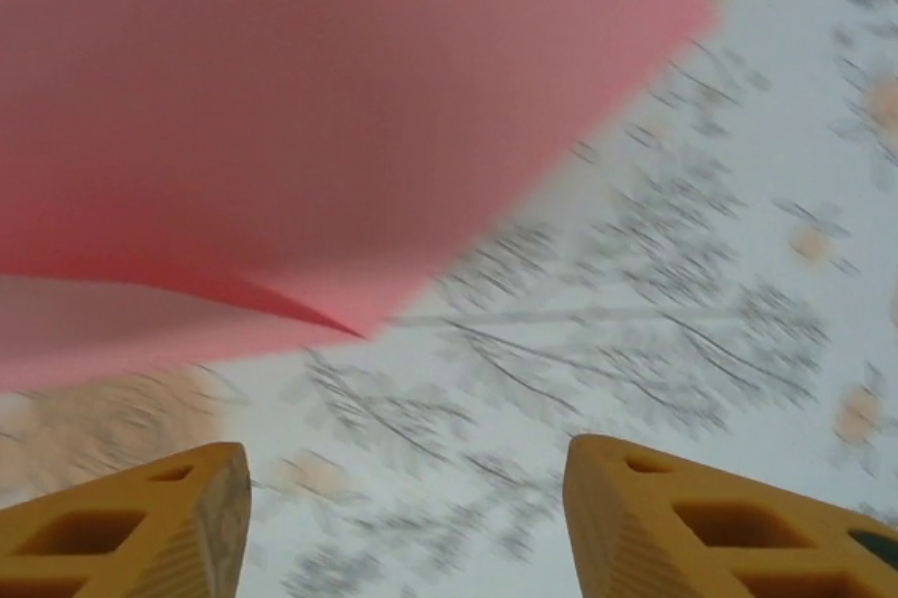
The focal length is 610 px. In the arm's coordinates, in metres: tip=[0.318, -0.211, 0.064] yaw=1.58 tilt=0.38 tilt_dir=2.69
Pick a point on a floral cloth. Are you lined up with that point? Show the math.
Floral cloth: pixel (685, 299)
Going straight down, the gripper lands at: (365, 363)
Gap right in the picture ≈ 0.084 m
Gap up in the picture ≈ 0.011 m
Picture right, in the arm's axes = (cos(yaw), sin(yaw)) = (cos(1.58), sin(1.58)) = (-0.009, 1.000)
Picture up, in the arm's axes = (-sin(yaw), cos(yaw)) = (-1.000, -0.009)
Move = gap right * picture right + gap up * picture up = 0.084 * (-0.009, 1.000) + 0.011 * (-1.000, -0.009) = (-0.012, 0.084) m
Target = tip + move = (0.318, -0.211) + (-0.012, 0.084) = (0.306, -0.127) m
Length of the move = sqrt((-0.012)^2 + 0.084^2) = 0.085 m
Lined up (within 0.02 m)? 0.085 >= 0.02, so no
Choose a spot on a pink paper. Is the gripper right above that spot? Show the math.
Pink paper: pixel (240, 97)
Going straight down, the gripper lands at: (365, 363)
Gap right in the picture ≈ -0.026 m
Gap up in the picture ≈ 0.063 m
Picture right, in the arm's axes = (cos(yaw), sin(yaw)) = (cos(1.58), sin(1.58)) = (-0.009, 1.000)
Picture up, in the arm's axes = (-sin(yaw), cos(yaw)) = (-1.000, -0.009)
Move = gap right * picture right + gap up * picture up = -0.026 * (-0.009, 1.000) + 0.063 * (-1.000, -0.009) = (-0.063, -0.027) m
Target = tip + move = (0.318, -0.211) + (-0.063, -0.027) = (0.255, -0.238) m
Length of the move = sqrt((-0.063)^2 + (-0.027)^2) = 0.069 m
Lined up (within 0.02 m)? 0.069 >= 0.02, so no
